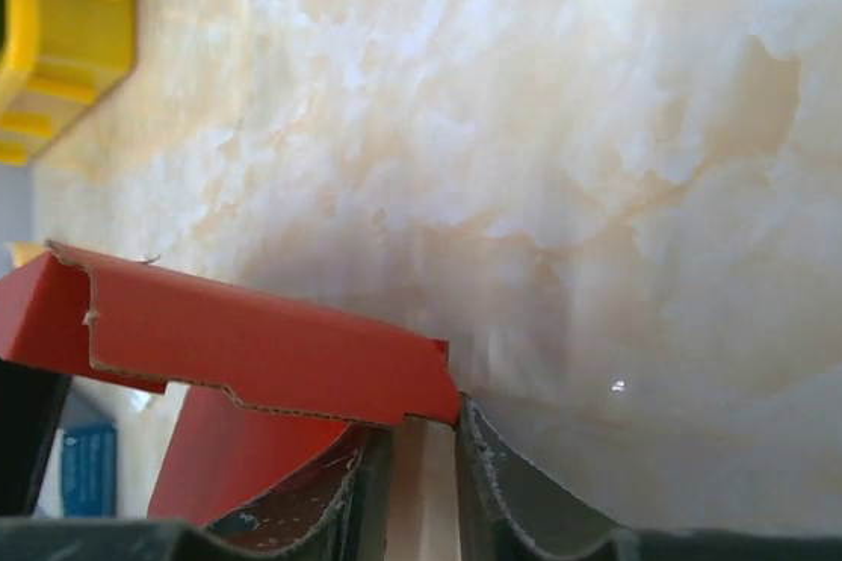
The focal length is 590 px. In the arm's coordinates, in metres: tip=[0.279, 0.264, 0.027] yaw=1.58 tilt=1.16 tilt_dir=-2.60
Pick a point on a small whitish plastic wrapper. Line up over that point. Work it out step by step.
Small whitish plastic wrapper: pixel (53, 495)
Going straight down, the gripper lands at: (460, 407)
Gap right in the picture ≈ -0.341 m
Gap up in the picture ≈ -0.080 m
Picture right, in the arm's axes = (cos(yaw), sin(yaw)) = (cos(1.58), sin(1.58)) = (-0.009, 1.000)
Picture up, in the arm's axes = (-sin(yaw), cos(yaw)) = (-1.000, -0.009)
Move = gap right × picture right + gap up × picture up = -0.341 × (-0.009, 1.000) + (-0.080) × (-1.000, -0.009) = (0.083, -0.340) m
Target = tip + move = (0.279, 0.264) + (0.083, -0.340) = (0.362, -0.076) m
Distance to move = √(0.083² + (-0.340)²) = 0.350 m
Lined up before the move (within 0.02 m)? 0.350 ≥ 0.02, so no
